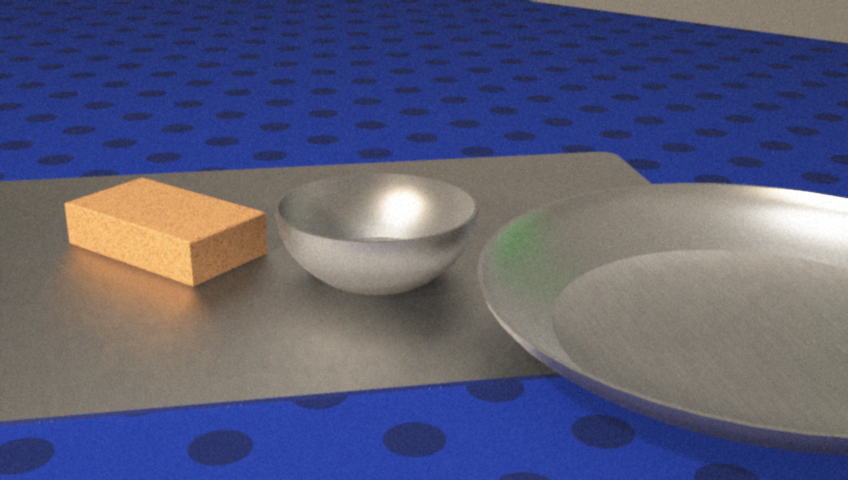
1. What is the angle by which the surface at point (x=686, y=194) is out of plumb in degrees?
Approximately 35 degrees.
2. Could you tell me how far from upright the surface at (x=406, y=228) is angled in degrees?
Approximately 43 degrees.
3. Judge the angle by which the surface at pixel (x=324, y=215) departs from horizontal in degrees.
Approximately 61 degrees.
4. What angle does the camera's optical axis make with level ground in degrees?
Approximately 22 degrees.
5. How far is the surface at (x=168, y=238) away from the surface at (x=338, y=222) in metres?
Approximately 0.087 m.
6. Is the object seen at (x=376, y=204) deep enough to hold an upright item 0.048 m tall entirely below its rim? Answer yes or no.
No.
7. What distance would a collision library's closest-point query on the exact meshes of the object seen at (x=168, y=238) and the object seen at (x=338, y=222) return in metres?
Approximately 0.013 m.
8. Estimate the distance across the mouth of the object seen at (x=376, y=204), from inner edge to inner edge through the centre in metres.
Approximately 0.090 m.
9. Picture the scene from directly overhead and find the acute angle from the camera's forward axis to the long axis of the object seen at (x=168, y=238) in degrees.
Approximately 55 degrees.
